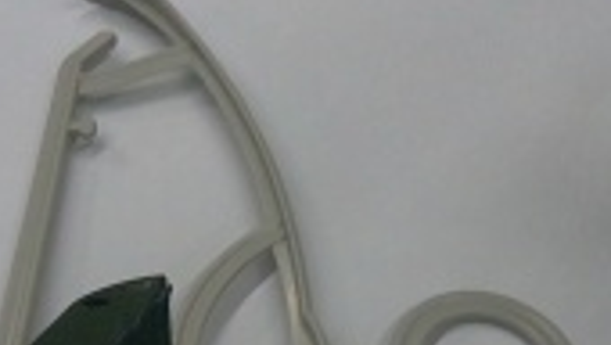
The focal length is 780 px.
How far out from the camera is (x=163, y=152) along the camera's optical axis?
12.47 inches

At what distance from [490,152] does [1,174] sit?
193 mm

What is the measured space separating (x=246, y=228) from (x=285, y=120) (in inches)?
2.40

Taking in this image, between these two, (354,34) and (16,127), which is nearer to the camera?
(16,127)

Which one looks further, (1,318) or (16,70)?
(16,70)

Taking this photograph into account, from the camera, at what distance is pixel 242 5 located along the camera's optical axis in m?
0.390

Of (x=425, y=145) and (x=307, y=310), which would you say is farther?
(x=425, y=145)

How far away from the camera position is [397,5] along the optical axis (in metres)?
0.396

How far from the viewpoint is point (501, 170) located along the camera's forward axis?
31.8 cm

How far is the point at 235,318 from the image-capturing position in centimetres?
26.3

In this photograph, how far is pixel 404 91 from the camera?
351 millimetres

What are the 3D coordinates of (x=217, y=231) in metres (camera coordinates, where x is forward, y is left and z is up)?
(0.289, 0.032, -0.022)

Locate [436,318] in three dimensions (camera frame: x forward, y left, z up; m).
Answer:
(0.261, -0.045, -0.050)

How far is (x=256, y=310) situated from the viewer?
266mm

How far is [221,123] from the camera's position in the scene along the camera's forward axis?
331 millimetres

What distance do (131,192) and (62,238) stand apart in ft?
0.103
